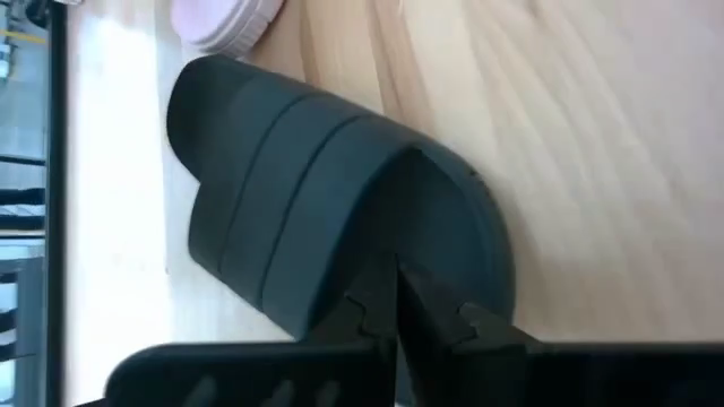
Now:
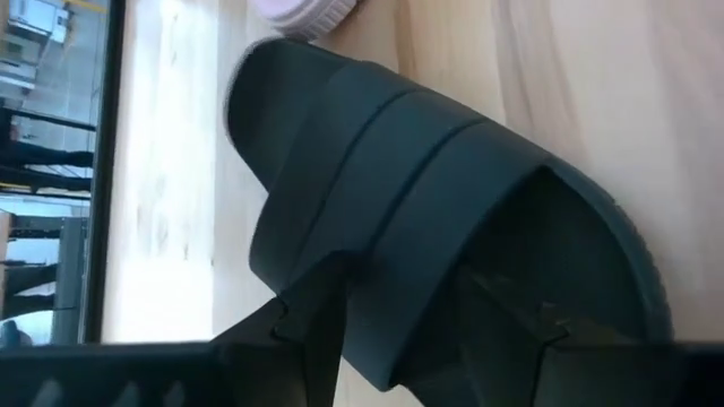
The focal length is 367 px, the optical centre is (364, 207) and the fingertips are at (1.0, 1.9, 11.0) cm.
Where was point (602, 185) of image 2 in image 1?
[462, 157]
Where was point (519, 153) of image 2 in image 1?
[392, 137]
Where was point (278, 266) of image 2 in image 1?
[211, 250]
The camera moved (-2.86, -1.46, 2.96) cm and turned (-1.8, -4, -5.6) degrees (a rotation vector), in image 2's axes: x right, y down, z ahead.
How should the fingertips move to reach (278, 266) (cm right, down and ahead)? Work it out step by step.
Same point in image 1: (211, 250)
Lens distortion: small
Corrected for the turn = (211, 250) rotated by (1.8, 4, 5.6) degrees = (238, 224)
Shift in y = 224 - 266 = -42 px
Pixels from centre = 224 - 207 = 17 px
Depth = (focal length * move down - pixels from centre * move ahead) / shift = (367 * (-1.46) - 17 * 2.96) / (-42) = (-535.82 - 50.32) / (-42) = -586.14 / (-42) = 14.0 cm
Right of the camera = (x - centre x) * depth / focal length = (278 - 364) * 14.0 / 367 = -3.3 cm
Down from the camera = (y - centre y) * depth / focal length = (266 - 207) * 14.0 / 367 = 2.3 cm
Offset = (right, down, depth) - fingertips = (-3.3, 2.3, 14.0) - (1.0, 1.9, 11.0) = (-4.3, 0.4, 3.0) cm
If I closed now, would that point be between the fingertips? no
